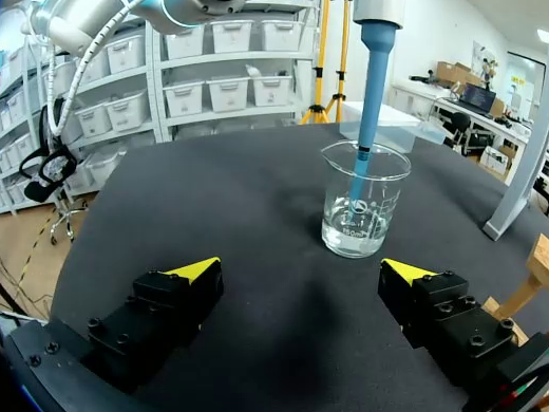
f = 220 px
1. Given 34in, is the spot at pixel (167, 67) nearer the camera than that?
No
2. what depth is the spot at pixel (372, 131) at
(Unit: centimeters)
About 12.2cm
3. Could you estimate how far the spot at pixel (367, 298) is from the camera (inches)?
About 5.7in
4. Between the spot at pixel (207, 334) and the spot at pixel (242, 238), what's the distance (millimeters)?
About 95mm
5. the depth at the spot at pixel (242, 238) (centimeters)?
About 20.3cm
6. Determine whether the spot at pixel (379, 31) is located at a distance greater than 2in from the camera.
Yes
